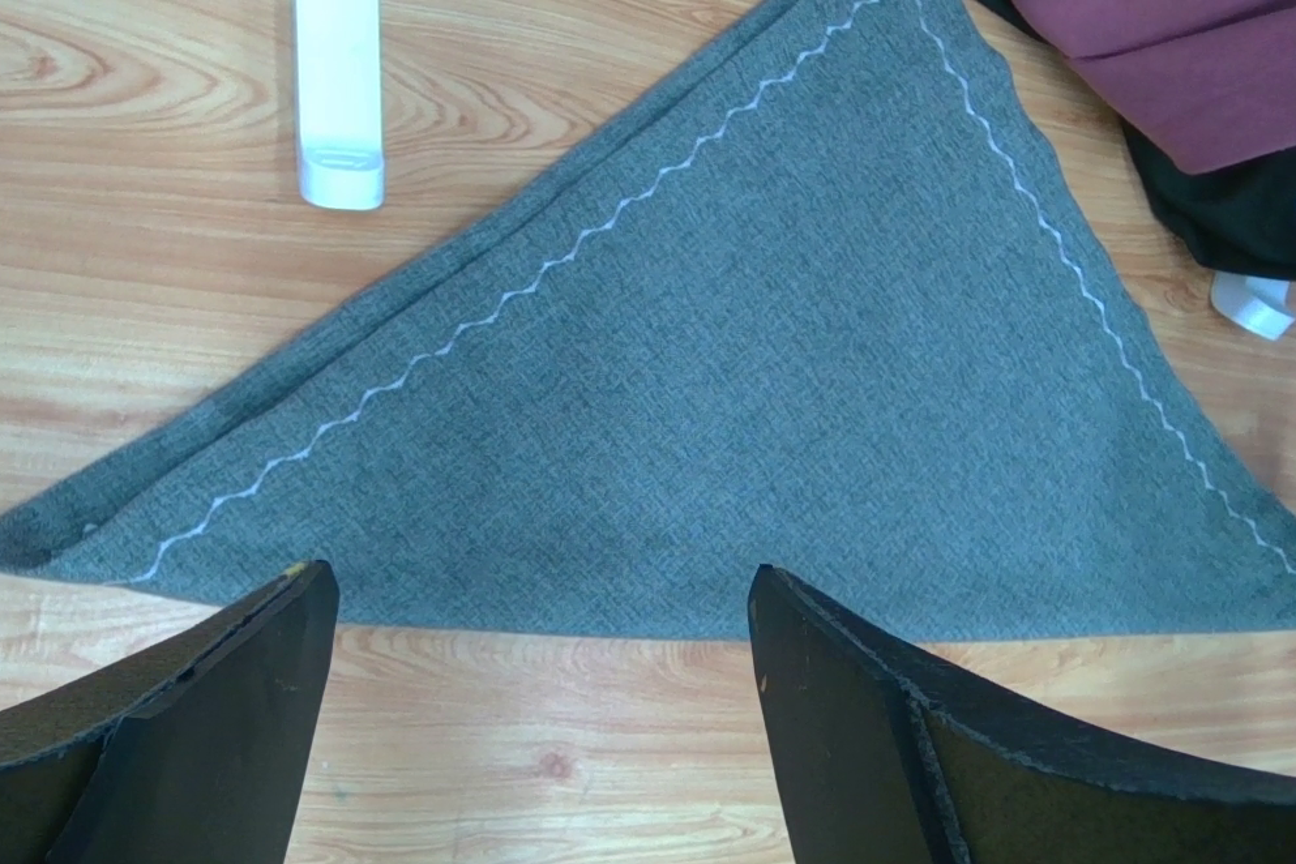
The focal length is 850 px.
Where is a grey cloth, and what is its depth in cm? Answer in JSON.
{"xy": [779, 350], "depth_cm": 38.3}
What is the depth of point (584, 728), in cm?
36.3
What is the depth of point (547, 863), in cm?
36.1
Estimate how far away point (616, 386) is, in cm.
35.9
